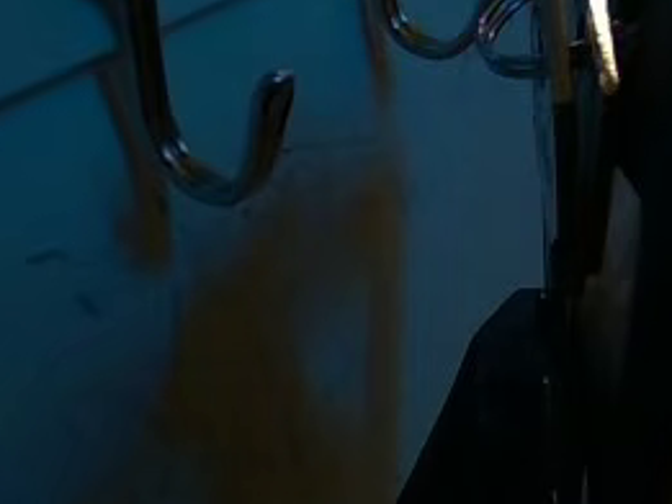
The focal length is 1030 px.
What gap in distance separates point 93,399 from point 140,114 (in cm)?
3.0

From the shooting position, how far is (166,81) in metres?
0.11

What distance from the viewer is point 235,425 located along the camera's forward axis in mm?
129

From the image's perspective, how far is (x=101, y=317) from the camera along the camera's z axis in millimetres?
110

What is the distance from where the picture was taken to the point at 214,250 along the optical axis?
120 millimetres

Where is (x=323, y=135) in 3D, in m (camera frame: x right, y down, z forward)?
(-0.001, -0.015, 0.130)

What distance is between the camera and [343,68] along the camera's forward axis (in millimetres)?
131

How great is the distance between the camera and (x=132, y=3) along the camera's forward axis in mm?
99

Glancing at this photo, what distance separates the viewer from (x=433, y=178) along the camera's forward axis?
15.1cm

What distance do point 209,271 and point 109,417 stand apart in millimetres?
19

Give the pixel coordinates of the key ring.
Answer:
(557, 6)

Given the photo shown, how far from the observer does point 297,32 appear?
4.80 inches

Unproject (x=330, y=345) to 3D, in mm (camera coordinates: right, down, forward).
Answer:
(0, 13, 141)
